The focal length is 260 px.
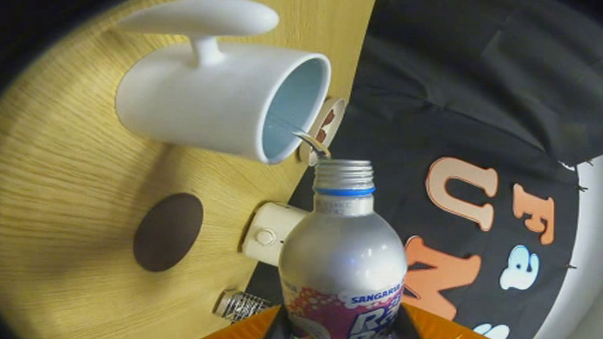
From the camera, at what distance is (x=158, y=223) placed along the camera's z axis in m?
0.193

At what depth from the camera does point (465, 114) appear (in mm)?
786

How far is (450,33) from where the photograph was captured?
23.76 inches

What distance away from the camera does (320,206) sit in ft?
0.366

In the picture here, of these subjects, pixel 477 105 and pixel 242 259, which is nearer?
pixel 242 259

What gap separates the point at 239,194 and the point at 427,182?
63.9 cm

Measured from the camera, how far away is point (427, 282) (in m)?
0.662

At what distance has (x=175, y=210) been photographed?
0.212 metres

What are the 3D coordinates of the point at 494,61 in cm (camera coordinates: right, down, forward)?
(57.7, -44.3, 59.3)

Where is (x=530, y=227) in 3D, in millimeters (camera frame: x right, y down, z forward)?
(833, 197, 659)

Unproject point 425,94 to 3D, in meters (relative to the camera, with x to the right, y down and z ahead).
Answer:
(0.408, -0.318, 0.795)

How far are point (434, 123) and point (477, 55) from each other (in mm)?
326

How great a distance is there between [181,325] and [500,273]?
94.2 cm

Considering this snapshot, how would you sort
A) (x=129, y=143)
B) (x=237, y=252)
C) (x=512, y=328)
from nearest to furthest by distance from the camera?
(x=129, y=143)
(x=237, y=252)
(x=512, y=328)

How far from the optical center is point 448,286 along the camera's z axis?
64.6 cm

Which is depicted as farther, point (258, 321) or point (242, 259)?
point (242, 259)

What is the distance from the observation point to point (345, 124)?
33.54 inches

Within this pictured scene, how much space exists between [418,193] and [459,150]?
24.1 cm

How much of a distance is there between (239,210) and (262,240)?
0.080 meters

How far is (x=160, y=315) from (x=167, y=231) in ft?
0.417

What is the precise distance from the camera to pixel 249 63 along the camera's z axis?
9.3 centimetres

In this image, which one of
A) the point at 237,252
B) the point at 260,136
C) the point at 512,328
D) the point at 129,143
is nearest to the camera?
the point at 260,136

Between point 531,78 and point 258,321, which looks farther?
point 531,78
